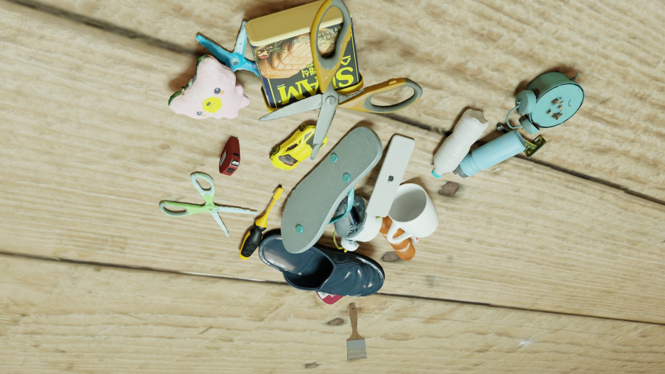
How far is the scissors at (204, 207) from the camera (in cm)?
83.7
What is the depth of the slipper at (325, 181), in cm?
82.0
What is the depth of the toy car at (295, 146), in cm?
76.7
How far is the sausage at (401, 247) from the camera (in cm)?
97.1
